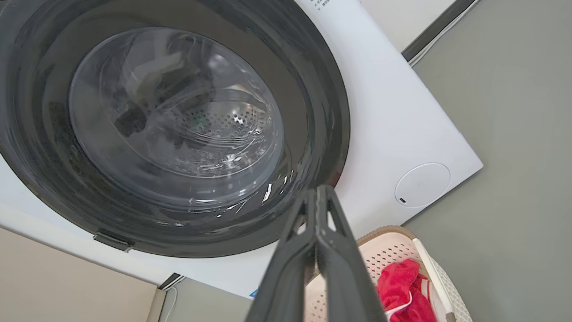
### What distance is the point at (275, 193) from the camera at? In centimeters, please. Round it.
about 52 cm

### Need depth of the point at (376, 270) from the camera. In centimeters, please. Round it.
about 50 cm

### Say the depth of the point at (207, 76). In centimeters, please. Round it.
about 45 cm

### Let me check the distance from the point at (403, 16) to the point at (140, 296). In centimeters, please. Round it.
about 179 cm

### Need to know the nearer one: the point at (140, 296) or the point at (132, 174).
the point at (132, 174)

